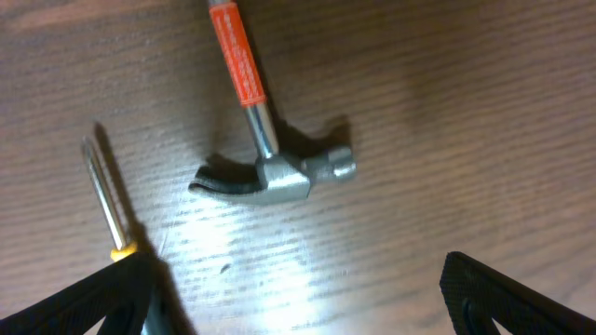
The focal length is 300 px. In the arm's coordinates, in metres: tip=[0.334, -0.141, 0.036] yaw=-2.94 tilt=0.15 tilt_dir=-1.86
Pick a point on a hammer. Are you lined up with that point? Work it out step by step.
Hammer: at (289, 173)
Going straight down, the gripper lands at: (288, 211)
Error right in the picture ≈ 0.000 m
Error up in the picture ≈ 0.024 m
Picture right, in the arm's axes = (cos(yaw), sin(yaw)) = (cos(-2.94), sin(-2.94)) = (-0.980, -0.200)
Picture up, in the arm's axes = (-sin(yaw), cos(yaw)) = (0.200, -0.980)
Move = error right × picture right + error up × picture up = 0.000 × (-0.980, -0.200) + 0.024 × (0.200, -0.980) = (0.005, -0.024) m
Goal = tip + move = (0.334, -0.141) + (0.005, -0.024) = (0.339, -0.165) m
Distance to move = √(0.005² + (-0.024)²) = 0.025 m
Lined up (within 0.02 m)? 0.025 ≥ 0.02, so no
